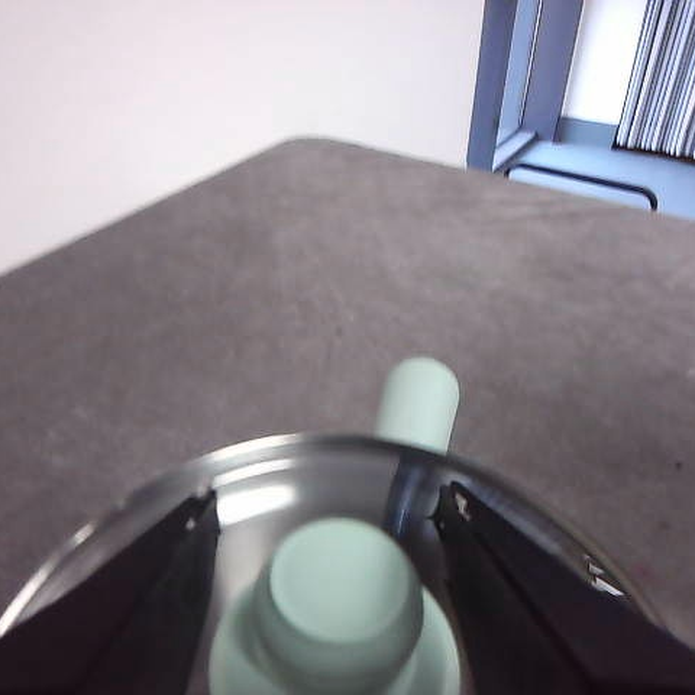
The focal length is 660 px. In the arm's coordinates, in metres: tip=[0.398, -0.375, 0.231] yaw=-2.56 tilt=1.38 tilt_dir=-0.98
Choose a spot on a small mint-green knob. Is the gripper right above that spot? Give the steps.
Small mint-green knob: at (339, 588)
Going straight down, the gripper lands at: (336, 537)
Gap right in the picture ≈ 0.000 m
Gap up in the picture ≈ -0.011 m
Picture right, in the arm's axes = (cos(yaw), sin(yaw)) = (cos(-2.56), sin(-2.56)) = (-0.836, -0.549)
Picture up, in the arm's axes = (-sin(yaw), cos(yaw)) = (0.549, -0.836)
Move = gap right · picture right + gap up · picture up = 0.000 · (-0.836, -0.549) + (-0.011) · (0.549, -0.836) = (-0.006, 0.009) m
Goal = tip + move = (0.398, -0.375) + (-0.006, 0.009) = (0.392, -0.366) m
Distance to move = √((-0.006)² + 0.009²) = 0.011 m
Lined up (within 0.02 m)? 0.011 < 0.02, so yes
